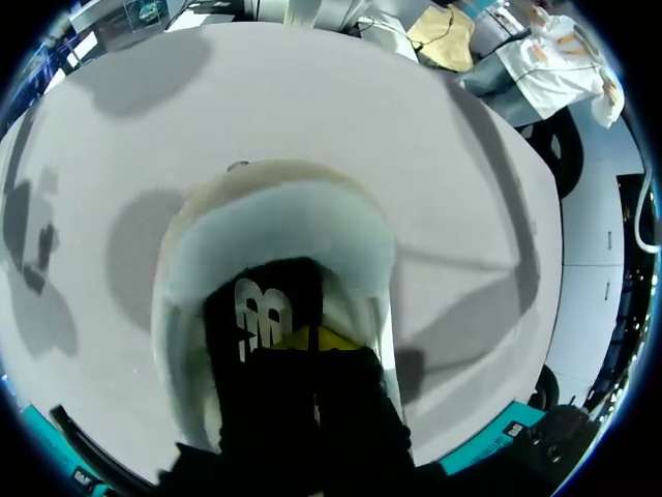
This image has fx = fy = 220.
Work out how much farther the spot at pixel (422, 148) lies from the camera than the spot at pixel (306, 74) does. 30 mm more distance.
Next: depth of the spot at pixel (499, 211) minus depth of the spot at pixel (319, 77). by 64 mm
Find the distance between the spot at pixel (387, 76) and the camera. The spot at pixel (387, 76) sits about 180 mm away.
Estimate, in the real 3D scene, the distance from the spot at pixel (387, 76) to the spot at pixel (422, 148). Somewhere around 96 mm.
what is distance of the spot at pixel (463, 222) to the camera About 196 mm from the camera.
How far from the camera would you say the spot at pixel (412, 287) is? Looks like 173 mm.
